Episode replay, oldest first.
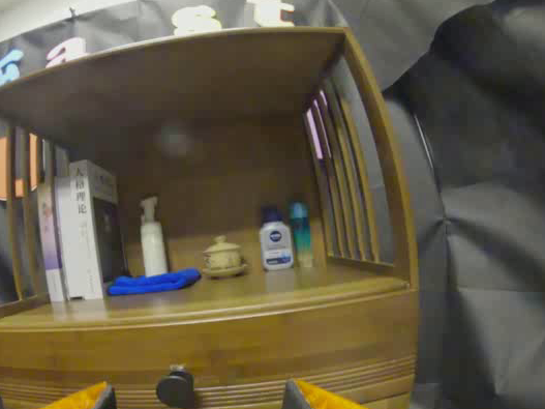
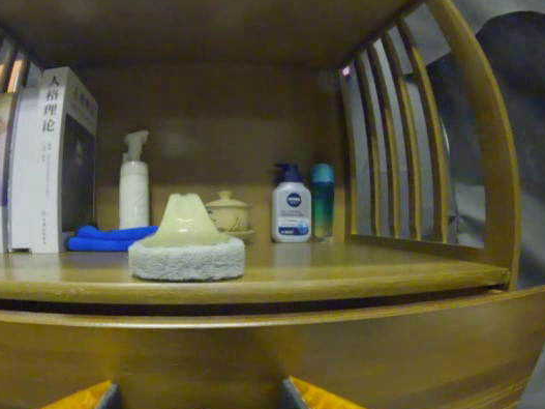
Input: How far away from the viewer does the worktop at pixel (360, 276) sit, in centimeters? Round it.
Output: about 20cm
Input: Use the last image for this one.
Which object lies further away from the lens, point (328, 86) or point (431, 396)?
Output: point (328, 86)
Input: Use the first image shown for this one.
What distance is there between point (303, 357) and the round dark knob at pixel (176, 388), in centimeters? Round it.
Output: about 14cm
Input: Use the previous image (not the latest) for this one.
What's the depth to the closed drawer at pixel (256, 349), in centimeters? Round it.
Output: about 31cm
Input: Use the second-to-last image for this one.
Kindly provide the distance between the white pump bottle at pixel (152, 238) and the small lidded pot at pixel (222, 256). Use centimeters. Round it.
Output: about 14cm
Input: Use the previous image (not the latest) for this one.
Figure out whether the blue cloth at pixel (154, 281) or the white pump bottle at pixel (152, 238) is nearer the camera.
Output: the blue cloth
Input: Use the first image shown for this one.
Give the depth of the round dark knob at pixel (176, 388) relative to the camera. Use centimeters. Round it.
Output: about 26cm
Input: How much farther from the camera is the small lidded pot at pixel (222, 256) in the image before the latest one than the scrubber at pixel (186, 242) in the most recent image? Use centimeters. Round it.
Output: 41cm
